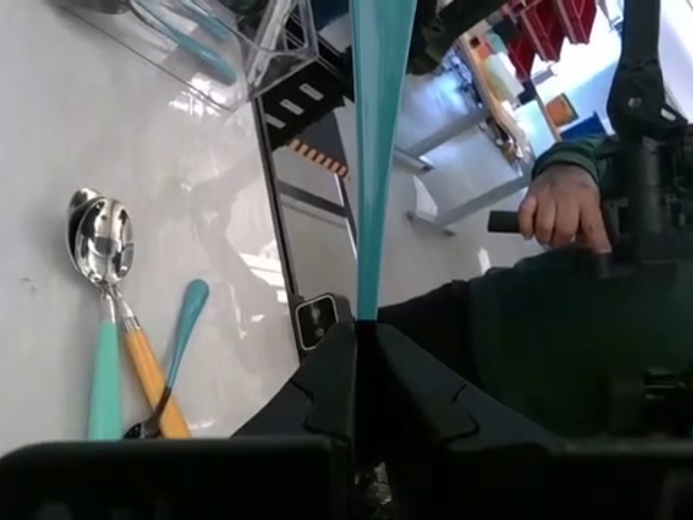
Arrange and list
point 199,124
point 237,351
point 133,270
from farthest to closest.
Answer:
point 199,124
point 237,351
point 133,270

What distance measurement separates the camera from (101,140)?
1.156ft

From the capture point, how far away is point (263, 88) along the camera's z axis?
1.655ft

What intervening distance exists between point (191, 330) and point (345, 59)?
0.580 metres

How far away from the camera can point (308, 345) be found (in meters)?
0.436

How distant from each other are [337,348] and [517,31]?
3741mm

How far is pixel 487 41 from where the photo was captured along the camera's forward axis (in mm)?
2836

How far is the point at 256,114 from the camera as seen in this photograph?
547 mm

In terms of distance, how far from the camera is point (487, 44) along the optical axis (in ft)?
9.277

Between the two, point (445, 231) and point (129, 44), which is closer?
point (129, 44)

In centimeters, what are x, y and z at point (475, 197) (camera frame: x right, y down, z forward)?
(92.4, -45.2, 342.3)

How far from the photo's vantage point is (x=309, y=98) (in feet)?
2.642

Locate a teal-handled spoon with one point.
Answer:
[374, 132]

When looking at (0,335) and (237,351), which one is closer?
(0,335)

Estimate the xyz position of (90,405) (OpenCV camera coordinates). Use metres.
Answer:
(-0.153, 0.087, 0.268)

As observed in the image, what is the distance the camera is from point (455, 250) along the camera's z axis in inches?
118.29

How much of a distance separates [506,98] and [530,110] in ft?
1.434
